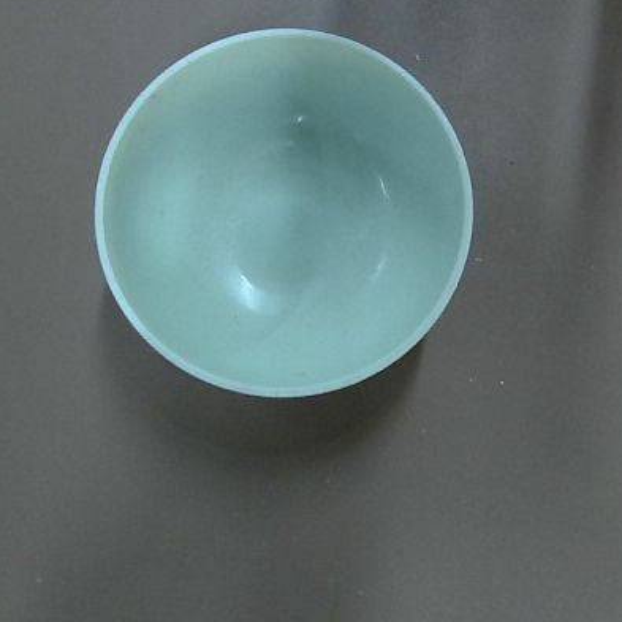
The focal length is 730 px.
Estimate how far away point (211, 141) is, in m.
0.301
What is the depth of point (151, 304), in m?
0.270
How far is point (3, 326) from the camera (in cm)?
30.6
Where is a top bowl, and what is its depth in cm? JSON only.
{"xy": [282, 203], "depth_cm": 31.5}
